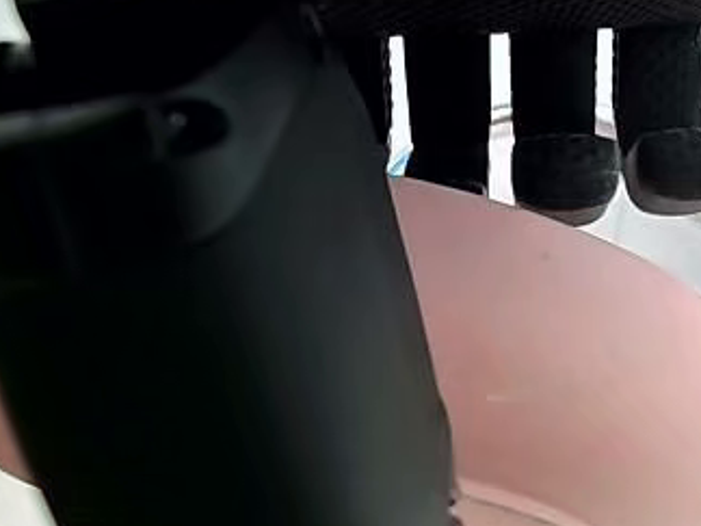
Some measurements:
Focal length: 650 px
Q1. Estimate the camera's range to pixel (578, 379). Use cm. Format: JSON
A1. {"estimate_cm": 9.0}

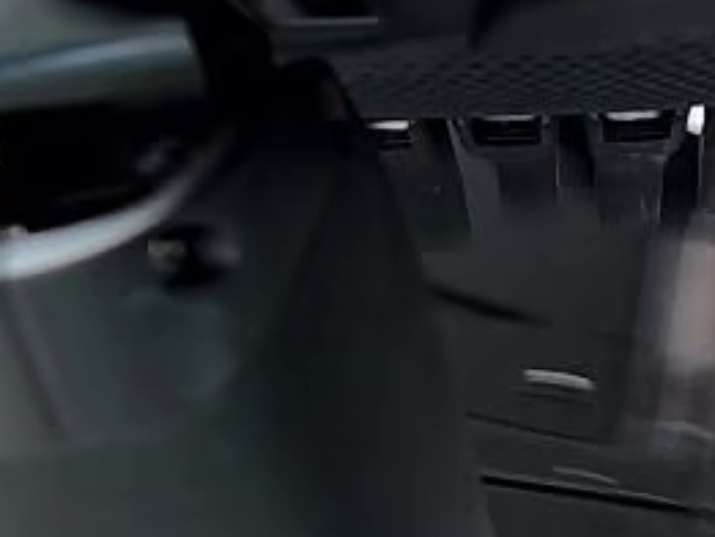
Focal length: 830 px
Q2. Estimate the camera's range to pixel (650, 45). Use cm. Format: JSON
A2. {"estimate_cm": 6.9}

